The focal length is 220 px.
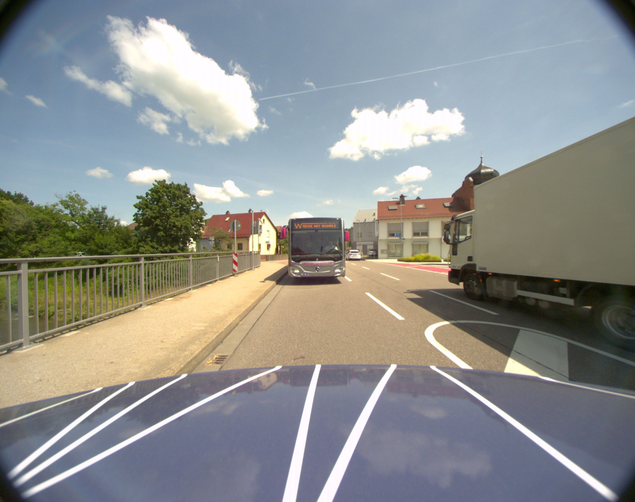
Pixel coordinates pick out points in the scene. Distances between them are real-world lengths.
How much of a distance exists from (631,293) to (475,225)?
341 cm

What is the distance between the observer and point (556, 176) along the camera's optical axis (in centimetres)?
372

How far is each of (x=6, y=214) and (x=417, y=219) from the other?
231ft

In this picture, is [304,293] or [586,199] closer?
[586,199]

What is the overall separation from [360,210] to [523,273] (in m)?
58.6

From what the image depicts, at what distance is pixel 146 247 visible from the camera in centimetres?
2701

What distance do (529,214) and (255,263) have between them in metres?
15.1

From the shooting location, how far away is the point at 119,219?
35.5 meters

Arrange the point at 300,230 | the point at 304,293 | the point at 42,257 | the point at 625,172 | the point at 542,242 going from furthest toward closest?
the point at 42,257 > the point at 300,230 > the point at 304,293 > the point at 542,242 > the point at 625,172

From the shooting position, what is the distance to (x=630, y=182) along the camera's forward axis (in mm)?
2861

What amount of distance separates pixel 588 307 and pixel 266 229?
143ft

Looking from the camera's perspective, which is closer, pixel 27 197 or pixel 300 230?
pixel 300 230

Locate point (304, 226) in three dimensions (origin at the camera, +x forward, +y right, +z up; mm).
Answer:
(9811, -623, 1195)

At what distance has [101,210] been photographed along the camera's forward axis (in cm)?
3455

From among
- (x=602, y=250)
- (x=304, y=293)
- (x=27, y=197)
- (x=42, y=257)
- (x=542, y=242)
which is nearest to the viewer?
(x=602, y=250)

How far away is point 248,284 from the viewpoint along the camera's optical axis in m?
9.94

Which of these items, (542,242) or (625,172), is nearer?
(625,172)

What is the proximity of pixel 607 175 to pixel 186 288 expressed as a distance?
9.72 metres

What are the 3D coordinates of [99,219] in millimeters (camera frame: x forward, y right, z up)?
(34004, -33440, 5219)

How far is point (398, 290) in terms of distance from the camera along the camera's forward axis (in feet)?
28.0

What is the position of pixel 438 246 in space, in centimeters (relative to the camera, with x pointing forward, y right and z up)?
(3174, 1711, 100)

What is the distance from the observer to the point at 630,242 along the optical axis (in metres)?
2.87

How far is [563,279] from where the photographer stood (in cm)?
368
